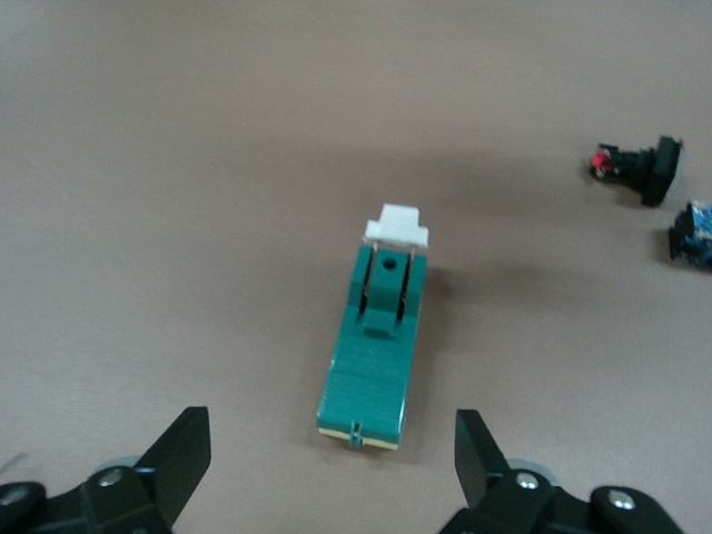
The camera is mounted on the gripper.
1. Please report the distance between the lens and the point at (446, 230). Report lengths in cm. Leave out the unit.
32.9
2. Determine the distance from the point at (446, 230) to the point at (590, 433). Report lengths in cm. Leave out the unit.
16.3
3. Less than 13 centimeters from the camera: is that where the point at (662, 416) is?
no
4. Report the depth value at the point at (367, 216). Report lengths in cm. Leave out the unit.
33.7
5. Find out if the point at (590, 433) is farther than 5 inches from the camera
yes
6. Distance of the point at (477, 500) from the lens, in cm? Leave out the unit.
11.8
